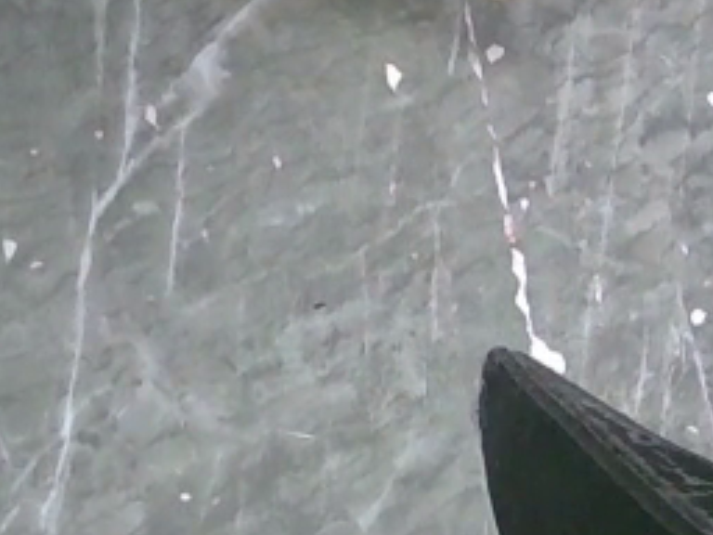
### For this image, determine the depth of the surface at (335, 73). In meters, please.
Approx. 0.403 meters.

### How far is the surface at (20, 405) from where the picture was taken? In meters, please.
Approx. 0.343 meters.

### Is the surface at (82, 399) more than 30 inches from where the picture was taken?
No.

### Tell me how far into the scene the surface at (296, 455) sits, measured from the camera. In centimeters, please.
Approx. 38.7 centimeters.

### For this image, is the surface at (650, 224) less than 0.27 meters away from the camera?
No.

